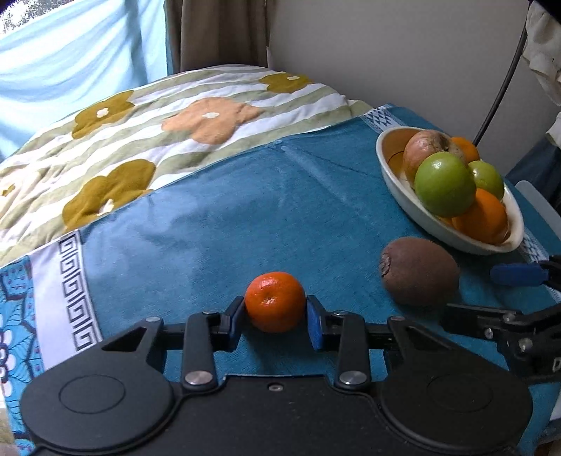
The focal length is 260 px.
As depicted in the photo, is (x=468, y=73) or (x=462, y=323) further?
(x=468, y=73)

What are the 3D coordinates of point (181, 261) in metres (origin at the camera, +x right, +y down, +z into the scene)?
(-0.072, 0.014, 0.191)

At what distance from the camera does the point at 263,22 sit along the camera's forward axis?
1.019 meters

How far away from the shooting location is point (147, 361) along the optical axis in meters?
0.067

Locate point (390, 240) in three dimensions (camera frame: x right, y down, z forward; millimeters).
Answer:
(99, -3, 213)

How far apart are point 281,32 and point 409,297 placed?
1.420 metres

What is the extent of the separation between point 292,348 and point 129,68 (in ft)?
4.954

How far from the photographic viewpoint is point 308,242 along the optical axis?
20.8cm

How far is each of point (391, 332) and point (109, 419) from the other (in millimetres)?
96

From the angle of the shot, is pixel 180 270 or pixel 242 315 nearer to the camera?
pixel 242 315

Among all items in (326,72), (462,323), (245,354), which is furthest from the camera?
(326,72)

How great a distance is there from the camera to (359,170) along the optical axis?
27.1cm

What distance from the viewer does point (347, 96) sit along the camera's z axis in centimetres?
99.3

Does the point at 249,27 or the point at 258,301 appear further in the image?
the point at 249,27

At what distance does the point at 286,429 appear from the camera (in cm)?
4.6

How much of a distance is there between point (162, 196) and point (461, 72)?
93.5 centimetres

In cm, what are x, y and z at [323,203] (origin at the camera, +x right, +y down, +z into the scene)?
(4.3, -3.7, 23.6)

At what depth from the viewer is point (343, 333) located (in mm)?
89

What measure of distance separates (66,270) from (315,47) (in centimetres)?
126.7

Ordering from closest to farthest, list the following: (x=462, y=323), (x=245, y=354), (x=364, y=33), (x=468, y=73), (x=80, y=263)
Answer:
(x=462, y=323) < (x=245, y=354) < (x=80, y=263) < (x=468, y=73) < (x=364, y=33)

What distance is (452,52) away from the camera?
1.736 ft

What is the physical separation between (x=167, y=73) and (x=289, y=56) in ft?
2.208

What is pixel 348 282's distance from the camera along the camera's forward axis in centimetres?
18.8
